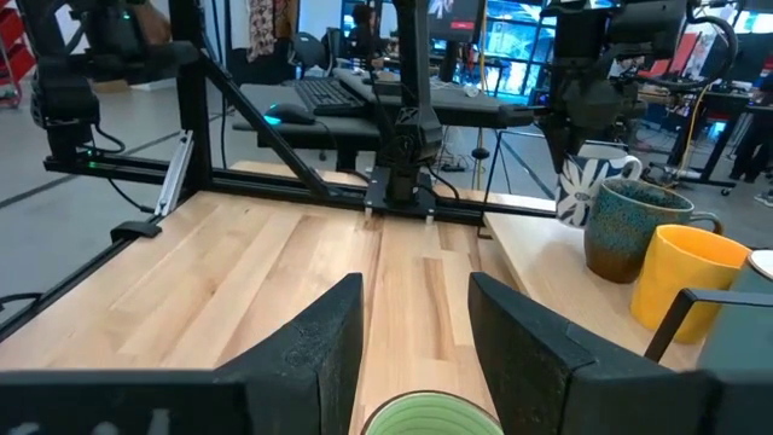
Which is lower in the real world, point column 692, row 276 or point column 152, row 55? Point column 692, row 276
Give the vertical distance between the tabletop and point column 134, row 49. Approximately 23.3cm
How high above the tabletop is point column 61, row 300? Approximately 0.0cm
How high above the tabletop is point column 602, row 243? Approximately 9.5cm
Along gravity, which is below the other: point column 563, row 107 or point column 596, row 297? Point column 596, row 297
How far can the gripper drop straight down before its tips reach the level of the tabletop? Approximately 24.2cm
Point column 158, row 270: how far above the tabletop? Approximately 0.0cm
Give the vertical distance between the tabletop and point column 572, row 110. Approximately 23.6cm
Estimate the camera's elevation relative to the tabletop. Approximately 30.6cm
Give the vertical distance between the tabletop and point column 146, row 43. Approximately 24.1cm
